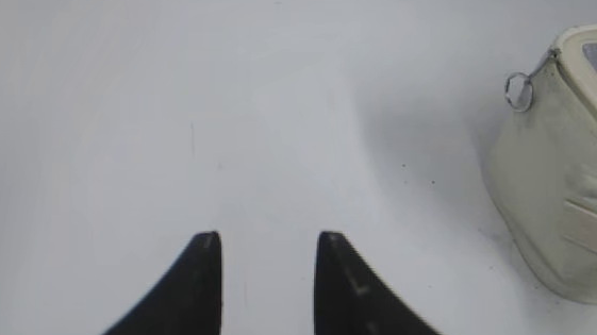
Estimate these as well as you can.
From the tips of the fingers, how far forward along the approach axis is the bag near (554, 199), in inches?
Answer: 9.0
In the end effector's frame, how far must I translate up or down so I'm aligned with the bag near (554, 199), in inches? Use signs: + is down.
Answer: 4.1
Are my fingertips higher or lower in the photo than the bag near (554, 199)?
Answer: lower
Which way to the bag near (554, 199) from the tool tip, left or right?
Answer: right
